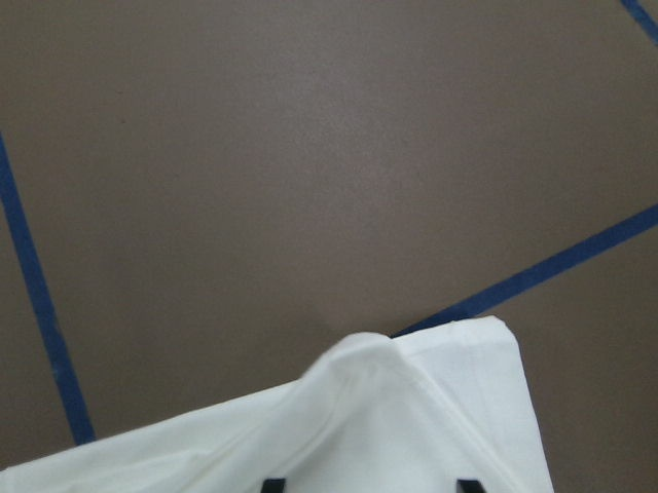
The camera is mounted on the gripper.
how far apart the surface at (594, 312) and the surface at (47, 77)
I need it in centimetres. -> About 34.4 cm.
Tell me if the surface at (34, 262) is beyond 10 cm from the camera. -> Yes.
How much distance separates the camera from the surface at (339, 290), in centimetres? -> About 24.8 cm.
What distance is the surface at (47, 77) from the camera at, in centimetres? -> About 29.4 cm.
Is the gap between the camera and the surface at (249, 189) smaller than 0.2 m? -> No.
